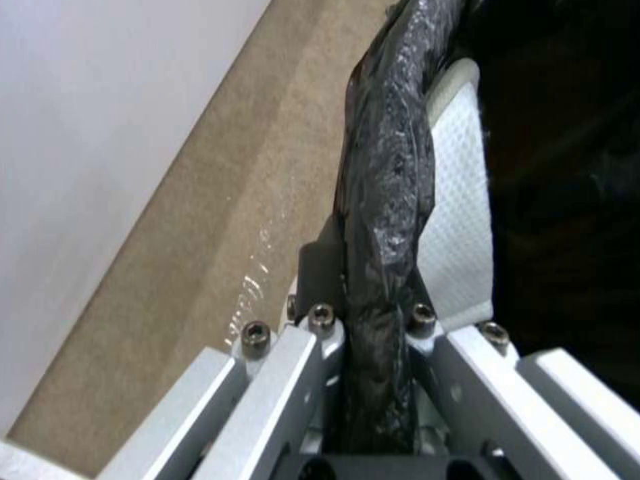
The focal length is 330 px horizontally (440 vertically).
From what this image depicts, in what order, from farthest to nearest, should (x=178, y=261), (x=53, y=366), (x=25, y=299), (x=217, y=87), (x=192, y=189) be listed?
(x=217, y=87) → (x=192, y=189) → (x=178, y=261) → (x=53, y=366) → (x=25, y=299)

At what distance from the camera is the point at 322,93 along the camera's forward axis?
83.8 centimetres

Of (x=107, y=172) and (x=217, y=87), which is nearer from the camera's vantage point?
(x=107, y=172)

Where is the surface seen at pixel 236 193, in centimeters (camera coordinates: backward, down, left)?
(-65.9, -7.0, 16.7)

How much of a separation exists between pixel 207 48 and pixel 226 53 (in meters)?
0.097

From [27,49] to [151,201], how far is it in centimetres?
31.1

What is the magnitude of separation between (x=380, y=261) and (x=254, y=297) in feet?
1.668

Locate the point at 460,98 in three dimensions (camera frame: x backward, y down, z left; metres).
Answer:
(-0.138, -0.045, -0.059)

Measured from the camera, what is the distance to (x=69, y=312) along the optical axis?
0.478 metres

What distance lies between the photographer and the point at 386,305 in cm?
9.2

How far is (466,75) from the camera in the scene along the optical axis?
0.139 m

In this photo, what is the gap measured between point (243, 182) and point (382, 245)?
2.003ft

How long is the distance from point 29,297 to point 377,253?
0.481m

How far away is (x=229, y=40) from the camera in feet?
2.465

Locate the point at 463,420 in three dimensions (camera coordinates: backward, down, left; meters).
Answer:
(-0.081, 0.033, -0.035)

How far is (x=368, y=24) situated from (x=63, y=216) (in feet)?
2.987

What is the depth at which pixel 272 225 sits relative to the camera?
645 mm

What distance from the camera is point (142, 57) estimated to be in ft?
1.580

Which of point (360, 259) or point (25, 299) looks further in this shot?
point (25, 299)

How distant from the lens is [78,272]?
47.3 centimetres

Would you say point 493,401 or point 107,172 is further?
point 107,172

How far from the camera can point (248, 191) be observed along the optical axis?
2.187 ft

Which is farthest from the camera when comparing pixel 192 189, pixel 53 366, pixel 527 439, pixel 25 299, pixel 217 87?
pixel 217 87
